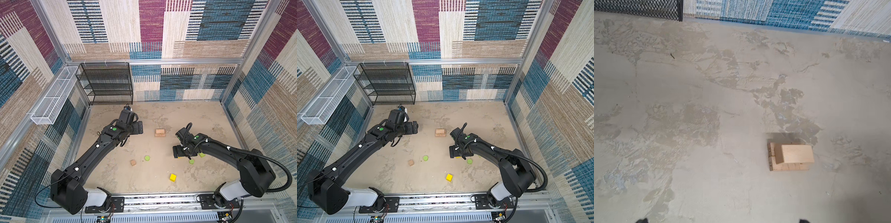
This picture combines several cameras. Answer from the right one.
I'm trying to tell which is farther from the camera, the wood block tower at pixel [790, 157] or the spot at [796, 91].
Looks like the spot at [796, 91].
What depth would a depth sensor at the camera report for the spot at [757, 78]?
40.0 centimetres.
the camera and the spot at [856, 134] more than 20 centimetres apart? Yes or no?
yes
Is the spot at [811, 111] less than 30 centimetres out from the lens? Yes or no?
no
